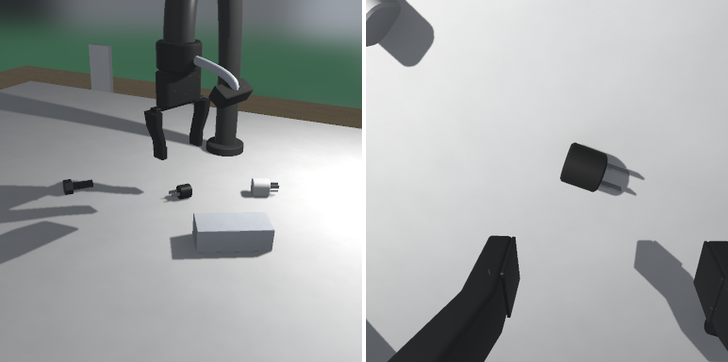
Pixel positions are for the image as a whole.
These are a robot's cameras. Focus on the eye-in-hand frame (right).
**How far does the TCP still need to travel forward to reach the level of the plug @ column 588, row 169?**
Approximately 7.3 centimeters.

